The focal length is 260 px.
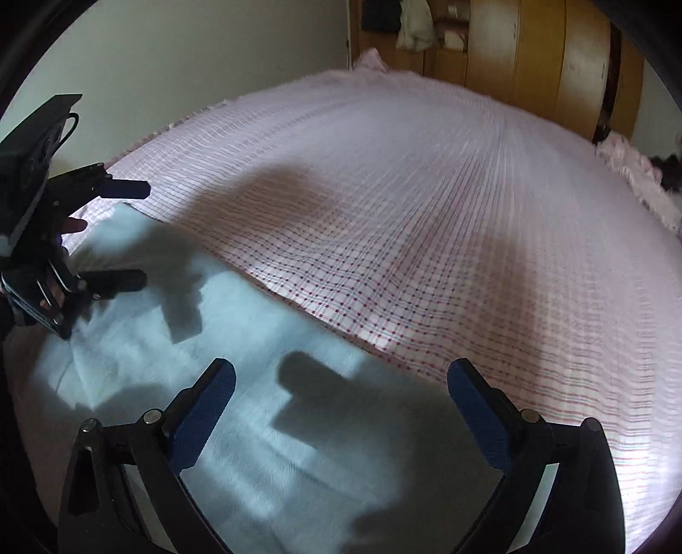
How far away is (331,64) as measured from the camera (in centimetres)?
197.9

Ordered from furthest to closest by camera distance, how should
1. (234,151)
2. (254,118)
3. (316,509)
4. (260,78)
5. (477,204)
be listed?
(260,78)
(254,118)
(234,151)
(477,204)
(316,509)

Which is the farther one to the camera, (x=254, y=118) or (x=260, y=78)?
(x=260, y=78)

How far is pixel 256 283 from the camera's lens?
0.505 feet

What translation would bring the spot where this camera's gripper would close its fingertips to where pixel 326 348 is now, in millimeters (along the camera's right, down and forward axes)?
(-8, -7, -3)

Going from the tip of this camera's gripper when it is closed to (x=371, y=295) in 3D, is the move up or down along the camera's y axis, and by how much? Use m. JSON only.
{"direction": "up", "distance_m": 0.032}

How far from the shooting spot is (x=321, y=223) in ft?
0.608

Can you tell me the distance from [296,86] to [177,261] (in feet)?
2.281

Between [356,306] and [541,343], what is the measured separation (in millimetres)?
113

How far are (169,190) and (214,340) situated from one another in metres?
0.220

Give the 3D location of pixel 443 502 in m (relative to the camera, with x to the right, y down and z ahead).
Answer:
(0.044, 0.091, 0.078)

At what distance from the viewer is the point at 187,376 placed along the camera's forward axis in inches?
4.66

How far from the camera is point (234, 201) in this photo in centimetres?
21.3

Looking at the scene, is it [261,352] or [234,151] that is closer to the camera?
[261,352]

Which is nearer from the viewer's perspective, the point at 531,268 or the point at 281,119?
the point at 531,268

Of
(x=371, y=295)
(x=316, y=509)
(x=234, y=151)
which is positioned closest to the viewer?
(x=316, y=509)

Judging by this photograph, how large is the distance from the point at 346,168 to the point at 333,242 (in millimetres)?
108

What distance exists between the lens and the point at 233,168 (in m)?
0.258

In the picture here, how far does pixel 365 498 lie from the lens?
83 mm

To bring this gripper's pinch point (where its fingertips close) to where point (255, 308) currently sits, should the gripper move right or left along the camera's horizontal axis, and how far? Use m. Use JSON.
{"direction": "left", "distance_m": 0.049}

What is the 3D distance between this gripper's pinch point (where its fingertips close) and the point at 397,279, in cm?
5.7

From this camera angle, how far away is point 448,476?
8.6 centimetres

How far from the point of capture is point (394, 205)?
197 millimetres

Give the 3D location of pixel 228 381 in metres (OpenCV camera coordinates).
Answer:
(-0.044, 0.037, 0.093)

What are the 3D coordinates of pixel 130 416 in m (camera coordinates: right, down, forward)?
(-0.118, 0.072, 0.099)

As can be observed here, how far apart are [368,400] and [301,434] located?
0.034 metres

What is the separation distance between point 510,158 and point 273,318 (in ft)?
1.183
